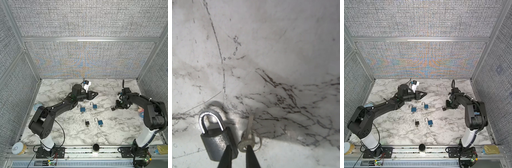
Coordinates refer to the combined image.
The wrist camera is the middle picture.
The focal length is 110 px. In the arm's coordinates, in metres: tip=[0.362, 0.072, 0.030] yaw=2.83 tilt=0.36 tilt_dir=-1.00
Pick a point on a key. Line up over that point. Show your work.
Key: at (249, 129)
Where the gripper would land: (241, 145)
Offset right in the picture: about 0.007 m
Offset up in the picture: about 0.014 m
Picture right, in the arm's axes = (cos(yaw), sin(yaw)) = (cos(2.83), sin(2.83)) = (-0.952, 0.307)
Picture up, in the arm's axes = (-sin(yaw), cos(yaw)) = (-0.307, -0.952)
Move = offset right * picture right + offset up * picture up = 0.007 * (-0.952, 0.307) + 0.014 * (-0.307, -0.952) = (-0.011, -0.011) m
New position = tip + move = (0.362, 0.072) + (-0.011, -0.011) = (0.351, 0.061) m
Distance to move = sqrt((-0.011)^2 + (-0.011)^2) = 0.016 m
Lined up to begin with (within 0.02 m)? 0.016 < 0.02, so yes
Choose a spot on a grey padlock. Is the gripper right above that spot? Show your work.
Grey padlock: at (217, 142)
Where the gripper would land: (241, 145)
Offset right in the picture: about -0.022 m
Offset up in the picture: about -0.001 m
Picture right, in the arm's axes = (cos(yaw), sin(yaw)) = (cos(2.83), sin(2.83)) = (-0.952, 0.307)
Picture up, in the arm's axes = (-sin(yaw), cos(yaw)) = (-0.307, -0.952)
Move = offset right * picture right + offset up * picture up = -0.022 * (-0.952, 0.307) + (-0.001) * (-0.307, -0.952) = (0.021, -0.006) m
New position = tip + move = (0.362, 0.072) + (0.021, -0.006) = (0.383, 0.066) m
Distance to move = sqrt(0.021^2 + (-0.006)^2) = 0.022 m
Lined up (within 0.02 m)? 0.022 >= 0.02, so no
